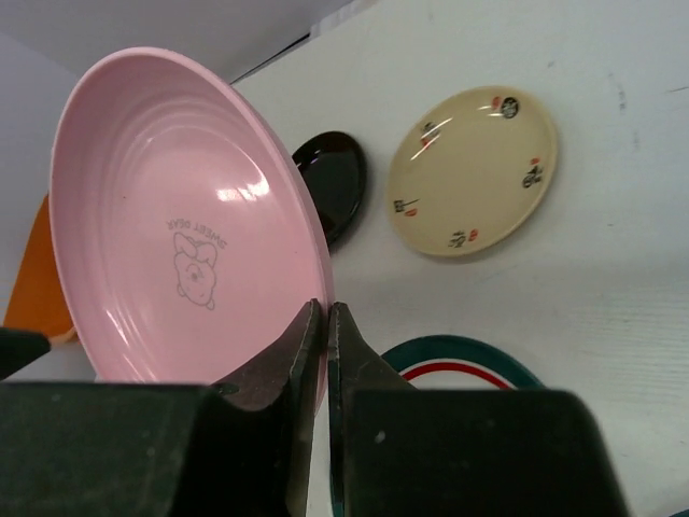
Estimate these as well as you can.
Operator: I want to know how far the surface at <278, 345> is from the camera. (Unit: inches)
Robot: 3.9
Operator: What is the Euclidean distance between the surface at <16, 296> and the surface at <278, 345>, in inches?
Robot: 28.8
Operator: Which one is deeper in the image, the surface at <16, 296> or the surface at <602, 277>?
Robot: surface at <16, 296>
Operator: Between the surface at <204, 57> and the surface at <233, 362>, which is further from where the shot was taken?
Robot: surface at <204, 57>
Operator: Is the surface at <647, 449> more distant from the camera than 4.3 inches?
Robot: Yes
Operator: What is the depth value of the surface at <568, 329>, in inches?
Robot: 10.8
